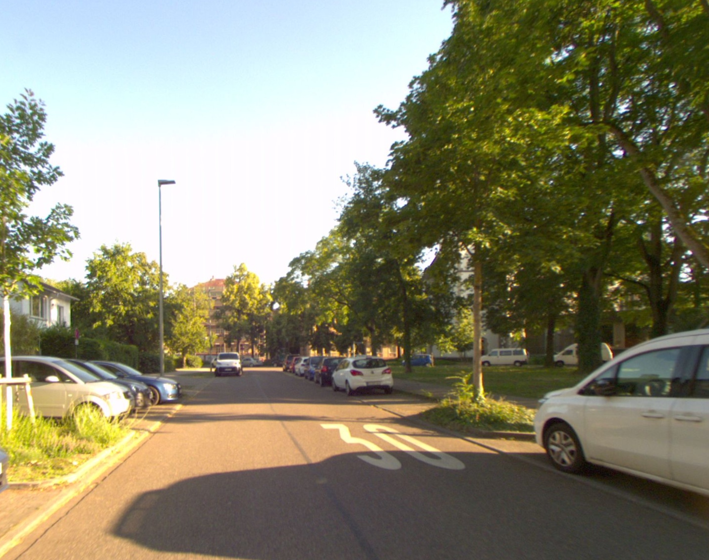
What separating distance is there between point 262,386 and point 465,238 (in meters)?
14.7

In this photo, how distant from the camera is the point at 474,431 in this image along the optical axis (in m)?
9.10

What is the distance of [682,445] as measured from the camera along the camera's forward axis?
4744 mm

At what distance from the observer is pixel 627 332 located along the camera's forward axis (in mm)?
64253

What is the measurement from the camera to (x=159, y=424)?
32.3 ft

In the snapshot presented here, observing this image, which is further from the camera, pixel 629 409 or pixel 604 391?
pixel 604 391

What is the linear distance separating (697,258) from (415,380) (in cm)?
1124

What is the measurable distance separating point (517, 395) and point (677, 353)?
11287mm

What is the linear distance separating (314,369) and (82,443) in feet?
68.8

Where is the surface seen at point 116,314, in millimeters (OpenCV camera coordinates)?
(-22234, 2840, 38554)

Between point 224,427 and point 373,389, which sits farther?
point 373,389

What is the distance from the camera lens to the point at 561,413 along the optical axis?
251 inches

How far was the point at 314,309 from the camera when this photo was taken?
70794 mm

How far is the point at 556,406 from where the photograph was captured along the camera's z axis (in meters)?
6.54

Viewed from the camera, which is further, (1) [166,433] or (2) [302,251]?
(2) [302,251]

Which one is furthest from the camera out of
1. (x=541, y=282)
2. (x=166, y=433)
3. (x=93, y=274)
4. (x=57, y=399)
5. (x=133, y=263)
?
(x=133, y=263)

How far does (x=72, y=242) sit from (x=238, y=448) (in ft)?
14.5

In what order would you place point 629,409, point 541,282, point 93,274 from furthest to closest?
point 93,274 > point 541,282 > point 629,409

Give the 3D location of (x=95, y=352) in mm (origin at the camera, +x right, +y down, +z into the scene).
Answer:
(-14810, 3916, 23038)

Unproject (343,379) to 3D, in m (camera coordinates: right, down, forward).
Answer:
(-0.53, 3.88, 17.68)

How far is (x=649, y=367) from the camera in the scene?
5.37m

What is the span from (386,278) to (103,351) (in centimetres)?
1693

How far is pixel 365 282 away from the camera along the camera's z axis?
1101 inches
